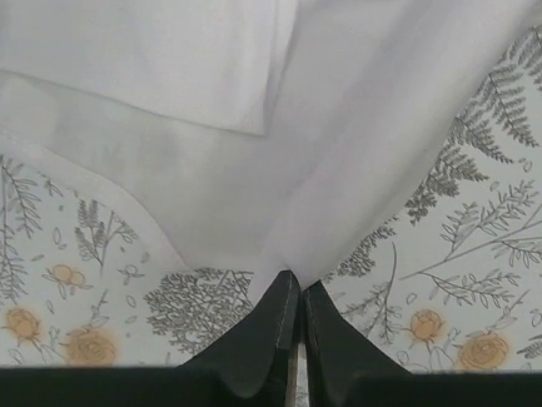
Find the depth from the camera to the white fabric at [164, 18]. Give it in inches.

~8.0 inches

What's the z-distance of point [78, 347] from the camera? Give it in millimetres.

~280 millimetres

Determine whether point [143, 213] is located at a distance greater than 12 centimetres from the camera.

yes

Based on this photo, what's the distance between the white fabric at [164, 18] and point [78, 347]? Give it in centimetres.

~18.6 centimetres

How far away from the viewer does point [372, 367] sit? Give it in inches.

~3.1 inches

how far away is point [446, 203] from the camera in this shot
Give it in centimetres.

~22.8 centimetres

